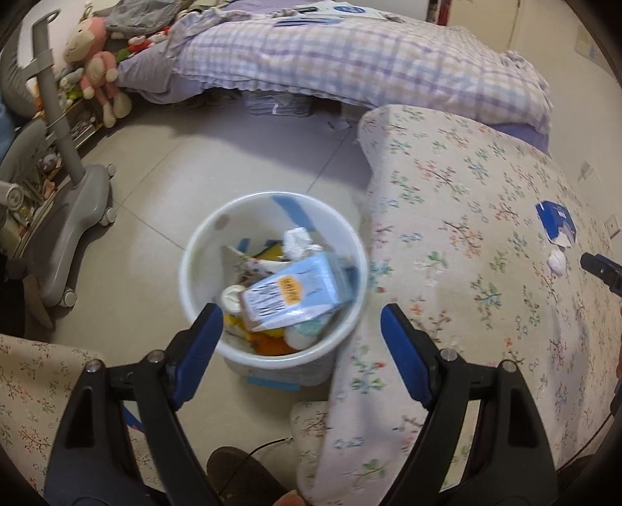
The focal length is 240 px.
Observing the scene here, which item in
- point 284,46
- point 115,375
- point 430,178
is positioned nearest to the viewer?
point 115,375

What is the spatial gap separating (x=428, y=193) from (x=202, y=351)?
0.275 m

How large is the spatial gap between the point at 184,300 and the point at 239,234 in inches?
4.77

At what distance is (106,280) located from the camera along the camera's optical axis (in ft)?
1.742

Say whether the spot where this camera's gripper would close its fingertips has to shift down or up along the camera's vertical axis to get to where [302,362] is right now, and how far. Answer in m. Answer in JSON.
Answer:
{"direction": "down", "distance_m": 0.063}

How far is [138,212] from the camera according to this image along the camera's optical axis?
0.648 meters

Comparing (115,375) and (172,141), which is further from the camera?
(172,141)

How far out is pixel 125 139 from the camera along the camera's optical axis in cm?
89.6

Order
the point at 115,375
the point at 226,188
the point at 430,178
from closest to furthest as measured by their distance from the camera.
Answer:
the point at 115,375 → the point at 430,178 → the point at 226,188

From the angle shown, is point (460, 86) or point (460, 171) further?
point (460, 86)

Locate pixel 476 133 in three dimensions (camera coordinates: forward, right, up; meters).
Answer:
(0.304, 0.307, 0.197)

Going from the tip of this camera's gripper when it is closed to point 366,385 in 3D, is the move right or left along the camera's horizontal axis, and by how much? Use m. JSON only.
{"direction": "right", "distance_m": 0.052}

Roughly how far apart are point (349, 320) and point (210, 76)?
2.665 feet

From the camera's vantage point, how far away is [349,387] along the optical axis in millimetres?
167

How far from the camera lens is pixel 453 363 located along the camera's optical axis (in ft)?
0.210

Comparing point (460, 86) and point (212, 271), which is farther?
point (460, 86)

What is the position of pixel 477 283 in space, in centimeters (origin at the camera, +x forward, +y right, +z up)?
(19.1, 17.6, -3.8)

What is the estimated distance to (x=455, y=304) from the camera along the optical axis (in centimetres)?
18.3

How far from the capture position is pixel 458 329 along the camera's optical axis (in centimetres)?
17.1

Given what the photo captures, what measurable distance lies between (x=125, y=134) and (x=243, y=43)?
90.5 cm

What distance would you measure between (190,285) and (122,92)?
4.435 feet

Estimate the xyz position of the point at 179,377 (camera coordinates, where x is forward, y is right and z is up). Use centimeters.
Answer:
(6.2, -4.0, -4.3)

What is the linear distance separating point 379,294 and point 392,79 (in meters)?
0.462

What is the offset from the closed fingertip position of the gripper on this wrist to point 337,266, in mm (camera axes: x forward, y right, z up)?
(86, 33, 16)

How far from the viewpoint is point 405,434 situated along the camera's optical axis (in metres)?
0.132

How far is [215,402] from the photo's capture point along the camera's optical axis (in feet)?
1.322

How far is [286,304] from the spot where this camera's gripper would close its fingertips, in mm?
96
